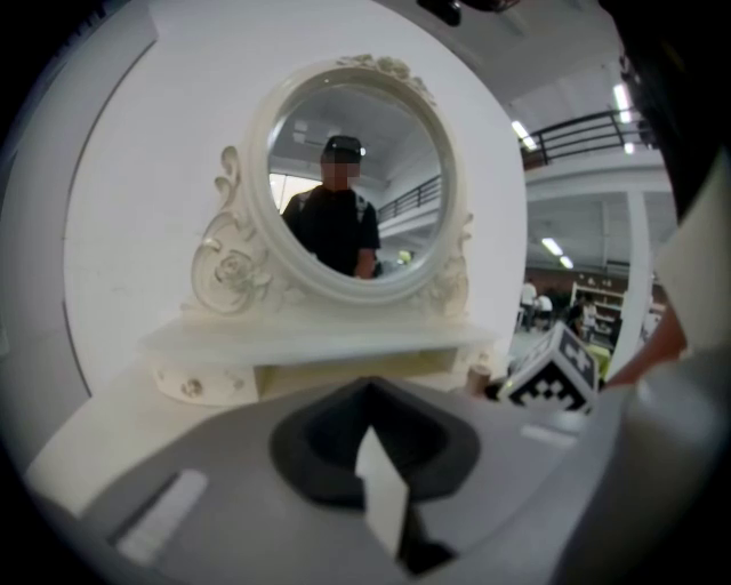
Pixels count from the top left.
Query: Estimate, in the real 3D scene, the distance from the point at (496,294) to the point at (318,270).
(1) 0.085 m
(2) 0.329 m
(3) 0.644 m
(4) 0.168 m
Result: 3
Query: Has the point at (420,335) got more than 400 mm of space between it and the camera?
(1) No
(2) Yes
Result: 1
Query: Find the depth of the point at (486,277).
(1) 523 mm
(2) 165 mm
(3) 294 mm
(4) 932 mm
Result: 1
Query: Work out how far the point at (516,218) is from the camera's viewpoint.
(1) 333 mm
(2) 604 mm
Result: 2
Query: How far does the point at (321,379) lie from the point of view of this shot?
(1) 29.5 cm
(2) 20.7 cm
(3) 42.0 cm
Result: 1
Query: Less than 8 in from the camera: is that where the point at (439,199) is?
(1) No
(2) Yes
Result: 1
